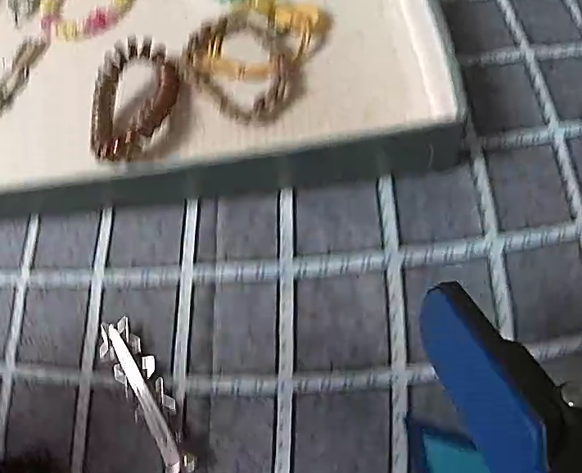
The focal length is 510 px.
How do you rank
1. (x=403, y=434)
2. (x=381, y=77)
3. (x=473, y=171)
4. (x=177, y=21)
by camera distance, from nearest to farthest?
(x=403, y=434) → (x=473, y=171) → (x=381, y=77) → (x=177, y=21)

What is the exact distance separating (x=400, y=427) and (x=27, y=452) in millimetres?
142

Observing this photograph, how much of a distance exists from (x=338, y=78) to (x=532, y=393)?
16.9 centimetres

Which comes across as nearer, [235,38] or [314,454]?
[314,454]

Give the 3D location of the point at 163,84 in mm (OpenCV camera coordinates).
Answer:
(-56, -67, 211)

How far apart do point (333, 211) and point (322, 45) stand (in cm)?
8.3

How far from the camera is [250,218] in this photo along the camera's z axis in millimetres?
198

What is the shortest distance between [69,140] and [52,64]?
60 millimetres

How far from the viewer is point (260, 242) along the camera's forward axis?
0.194 m

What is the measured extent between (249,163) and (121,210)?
0.068 m

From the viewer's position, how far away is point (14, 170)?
0.731 feet

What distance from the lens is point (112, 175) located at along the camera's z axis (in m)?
0.175

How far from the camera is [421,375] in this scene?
0.166m

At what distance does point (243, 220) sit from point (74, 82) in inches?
4.96

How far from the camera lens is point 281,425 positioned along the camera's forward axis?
0.167m

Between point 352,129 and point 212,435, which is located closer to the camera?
point 212,435

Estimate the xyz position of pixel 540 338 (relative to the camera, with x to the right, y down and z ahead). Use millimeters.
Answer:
(89, 39, 162)

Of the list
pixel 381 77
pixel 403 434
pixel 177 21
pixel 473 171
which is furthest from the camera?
pixel 177 21

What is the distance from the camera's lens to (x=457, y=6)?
0.222m

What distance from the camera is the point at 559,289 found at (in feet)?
0.549

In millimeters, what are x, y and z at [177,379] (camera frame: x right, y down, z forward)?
(-40, 54, 177)

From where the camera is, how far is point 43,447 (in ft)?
0.565

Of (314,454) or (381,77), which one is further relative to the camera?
(381,77)
